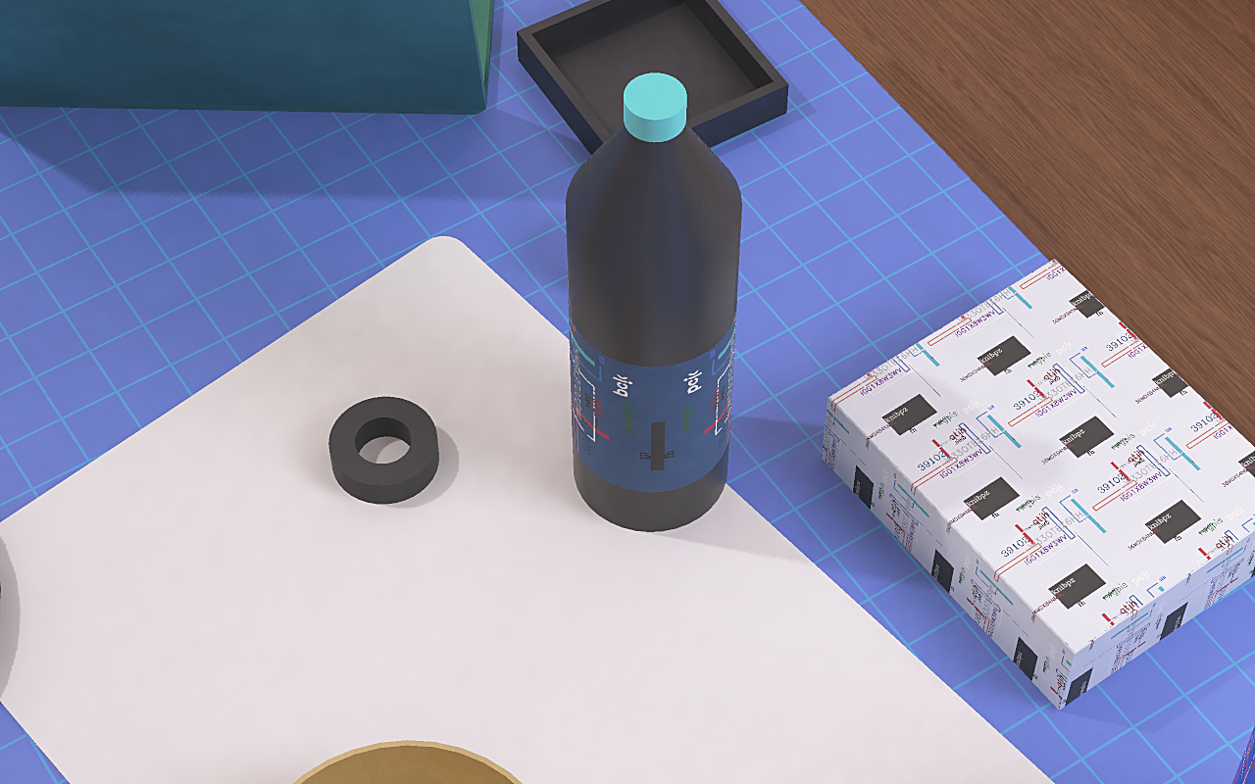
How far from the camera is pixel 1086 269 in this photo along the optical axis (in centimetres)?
243.7

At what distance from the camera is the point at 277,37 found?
155.2cm

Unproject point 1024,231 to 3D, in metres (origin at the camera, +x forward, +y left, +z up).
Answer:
(2.464, -0.371, 0.150)

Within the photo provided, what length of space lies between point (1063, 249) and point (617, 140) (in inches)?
49.21

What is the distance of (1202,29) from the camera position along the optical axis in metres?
2.617

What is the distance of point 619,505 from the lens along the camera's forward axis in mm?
1458

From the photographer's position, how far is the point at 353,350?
5.080 ft

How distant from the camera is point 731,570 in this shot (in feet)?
4.785

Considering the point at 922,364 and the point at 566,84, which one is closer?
the point at 922,364

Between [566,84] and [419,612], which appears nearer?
[419,612]

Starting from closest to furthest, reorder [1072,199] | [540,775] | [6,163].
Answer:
[540,775] → [6,163] → [1072,199]

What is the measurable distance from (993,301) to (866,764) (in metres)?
0.282

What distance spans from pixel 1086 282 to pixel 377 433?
3.568 feet

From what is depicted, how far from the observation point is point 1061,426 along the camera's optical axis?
4.735ft

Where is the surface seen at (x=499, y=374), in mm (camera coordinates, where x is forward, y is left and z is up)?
(1538, 75, 10)

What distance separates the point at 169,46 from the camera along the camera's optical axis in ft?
5.144

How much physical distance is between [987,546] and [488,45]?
0.499 meters
